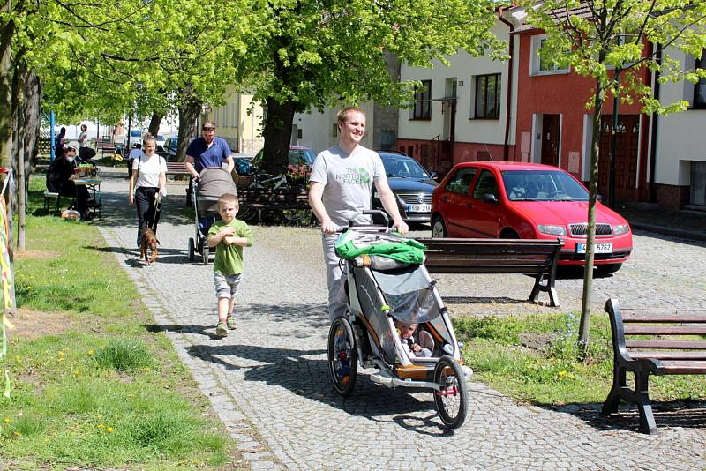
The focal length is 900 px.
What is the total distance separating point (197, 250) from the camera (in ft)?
46.4

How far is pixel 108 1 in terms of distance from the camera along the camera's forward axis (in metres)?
9.86

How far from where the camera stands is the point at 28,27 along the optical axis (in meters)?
10.0

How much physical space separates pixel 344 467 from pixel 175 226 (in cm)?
1484

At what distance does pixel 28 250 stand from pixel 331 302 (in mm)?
8566

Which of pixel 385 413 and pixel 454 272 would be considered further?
pixel 454 272

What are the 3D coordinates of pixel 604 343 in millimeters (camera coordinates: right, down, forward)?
(2313, 993, 8219)

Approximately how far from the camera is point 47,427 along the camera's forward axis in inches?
221

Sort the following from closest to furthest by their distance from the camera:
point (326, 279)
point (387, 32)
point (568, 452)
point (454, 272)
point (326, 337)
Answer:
1. point (568, 452)
2. point (326, 337)
3. point (454, 272)
4. point (326, 279)
5. point (387, 32)

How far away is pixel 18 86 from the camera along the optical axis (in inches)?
615

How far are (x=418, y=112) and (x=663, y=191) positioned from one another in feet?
59.4

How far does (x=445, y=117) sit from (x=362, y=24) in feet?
63.1

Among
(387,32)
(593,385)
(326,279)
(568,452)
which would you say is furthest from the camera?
(387,32)

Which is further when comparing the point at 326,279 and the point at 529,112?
the point at 529,112

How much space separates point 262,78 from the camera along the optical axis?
20.5 meters

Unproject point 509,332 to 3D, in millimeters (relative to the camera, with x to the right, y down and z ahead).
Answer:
(1539, 950, 8797)

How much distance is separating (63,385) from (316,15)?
45.9ft

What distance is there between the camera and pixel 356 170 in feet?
23.4

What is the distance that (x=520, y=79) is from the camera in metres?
32.3

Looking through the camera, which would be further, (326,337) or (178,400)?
(326,337)

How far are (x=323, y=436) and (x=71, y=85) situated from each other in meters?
26.0

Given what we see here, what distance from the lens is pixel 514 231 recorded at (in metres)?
13.4

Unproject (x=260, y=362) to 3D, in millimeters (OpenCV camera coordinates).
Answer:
(-798, 1103, 7746)
